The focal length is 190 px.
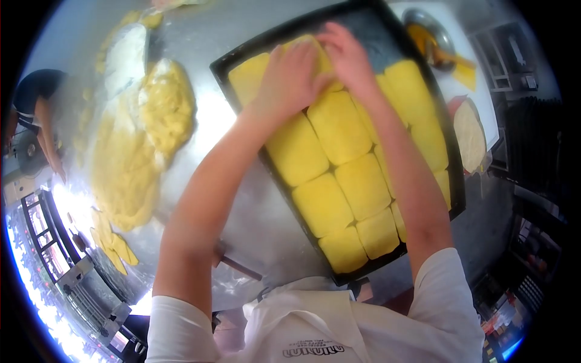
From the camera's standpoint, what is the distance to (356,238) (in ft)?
1.30

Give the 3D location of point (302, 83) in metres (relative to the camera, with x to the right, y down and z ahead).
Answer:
(0.024, -0.144, 0.261)

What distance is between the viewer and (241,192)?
0.42 m

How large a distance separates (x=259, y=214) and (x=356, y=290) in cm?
58.6

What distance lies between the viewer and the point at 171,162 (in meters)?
0.37

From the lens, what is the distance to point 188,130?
1.143ft

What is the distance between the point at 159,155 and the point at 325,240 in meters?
0.42

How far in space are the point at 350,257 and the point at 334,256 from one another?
0.136 ft

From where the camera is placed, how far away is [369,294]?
2.244 ft

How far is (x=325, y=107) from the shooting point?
0.33 metres

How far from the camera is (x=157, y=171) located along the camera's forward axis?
36.4cm

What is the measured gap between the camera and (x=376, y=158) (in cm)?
35.2

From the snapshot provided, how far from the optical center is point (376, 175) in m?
0.36

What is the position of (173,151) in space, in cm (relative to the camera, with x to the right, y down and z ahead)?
(-25.4, -5.6, 35.7)

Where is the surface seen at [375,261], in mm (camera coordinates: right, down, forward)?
(224, 217, 399)

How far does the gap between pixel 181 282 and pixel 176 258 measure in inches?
1.20
